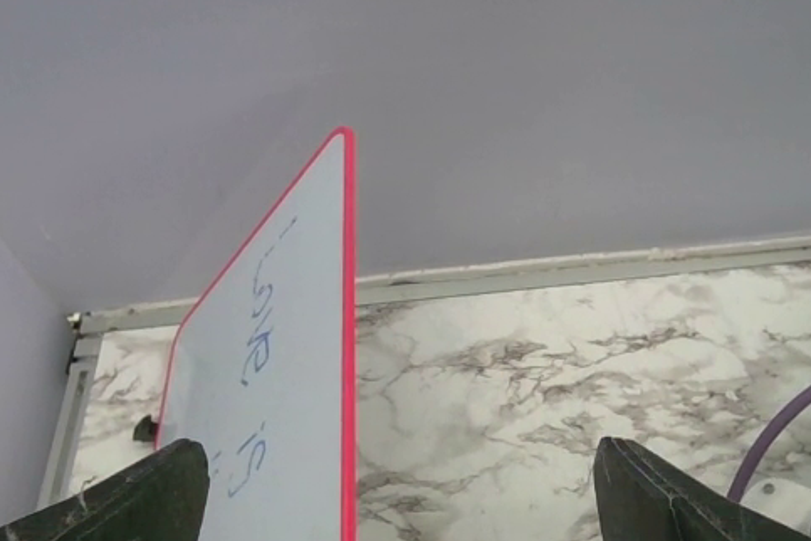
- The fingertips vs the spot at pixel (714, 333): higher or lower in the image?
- lower
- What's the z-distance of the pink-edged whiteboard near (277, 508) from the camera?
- 15.6in
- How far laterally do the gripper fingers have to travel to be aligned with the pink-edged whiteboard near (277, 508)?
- 3.2in to the left
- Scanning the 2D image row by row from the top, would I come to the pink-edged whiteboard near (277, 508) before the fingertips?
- no
